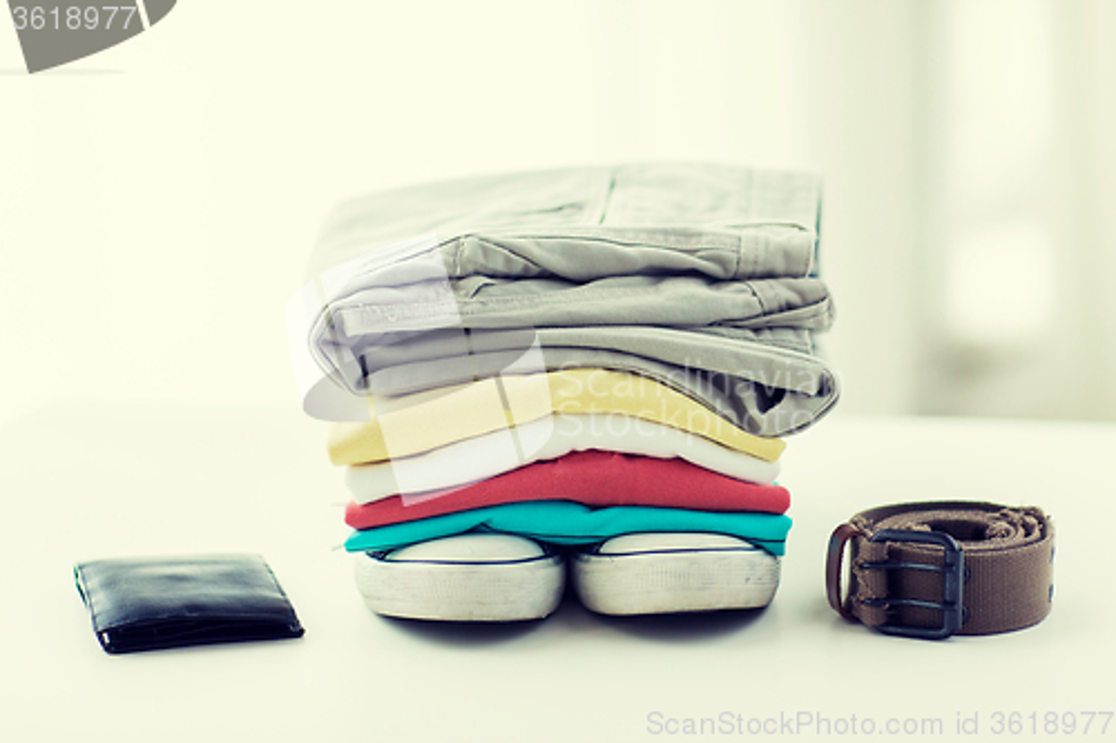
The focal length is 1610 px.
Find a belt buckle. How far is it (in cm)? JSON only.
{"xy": [947, 592], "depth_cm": 79.7}
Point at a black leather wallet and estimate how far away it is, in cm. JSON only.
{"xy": [184, 601], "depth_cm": 82.2}
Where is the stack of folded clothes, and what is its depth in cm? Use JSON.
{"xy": [568, 384], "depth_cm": 83.5}
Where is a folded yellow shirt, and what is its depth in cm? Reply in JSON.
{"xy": [521, 409], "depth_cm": 83.5}
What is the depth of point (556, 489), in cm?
84.1
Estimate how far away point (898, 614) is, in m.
0.82
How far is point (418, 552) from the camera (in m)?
0.84
